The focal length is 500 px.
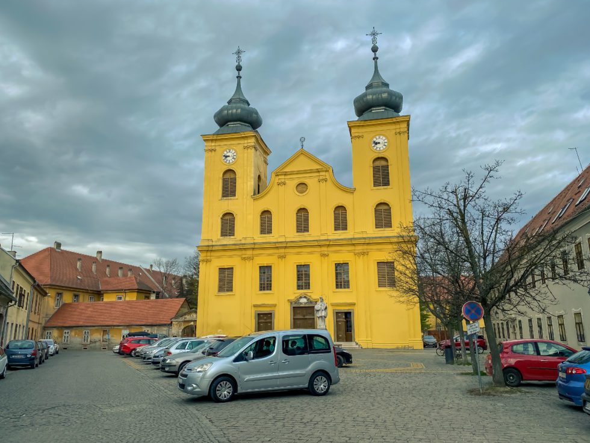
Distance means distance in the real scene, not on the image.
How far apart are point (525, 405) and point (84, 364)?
2449 centimetres

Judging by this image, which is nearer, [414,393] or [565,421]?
[565,421]

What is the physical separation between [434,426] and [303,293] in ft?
113

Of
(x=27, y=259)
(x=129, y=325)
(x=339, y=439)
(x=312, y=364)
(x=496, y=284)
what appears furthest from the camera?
(x=27, y=259)

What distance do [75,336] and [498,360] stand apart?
4990cm

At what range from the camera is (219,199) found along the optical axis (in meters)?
47.8

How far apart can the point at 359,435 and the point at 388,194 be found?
37215mm

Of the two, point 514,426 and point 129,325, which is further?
point 129,325

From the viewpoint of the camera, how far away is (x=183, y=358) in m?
19.8

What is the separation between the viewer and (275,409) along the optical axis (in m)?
10.6

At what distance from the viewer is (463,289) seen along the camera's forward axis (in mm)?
16107

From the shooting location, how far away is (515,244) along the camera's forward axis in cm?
1526

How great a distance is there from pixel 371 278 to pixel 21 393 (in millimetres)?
31514

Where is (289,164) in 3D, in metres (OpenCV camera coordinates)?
(-0.48, -5.46, 47.34)

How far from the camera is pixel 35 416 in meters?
10.2

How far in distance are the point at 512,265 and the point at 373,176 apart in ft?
98.3

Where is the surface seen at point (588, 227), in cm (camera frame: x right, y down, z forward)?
(1332, 27, 2239)

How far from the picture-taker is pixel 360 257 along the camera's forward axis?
42.9 metres

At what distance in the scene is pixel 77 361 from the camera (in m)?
31.9

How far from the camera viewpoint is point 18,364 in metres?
25.0

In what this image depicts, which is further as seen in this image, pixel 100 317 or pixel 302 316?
pixel 100 317

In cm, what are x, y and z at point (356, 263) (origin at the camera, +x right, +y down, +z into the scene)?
(536, 366, 4295)

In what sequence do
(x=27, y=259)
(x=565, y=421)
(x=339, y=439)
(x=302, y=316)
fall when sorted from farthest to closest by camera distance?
1. (x=27, y=259)
2. (x=302, y=316)
3. (x=565, y=421)
4. (x=339, y=439)
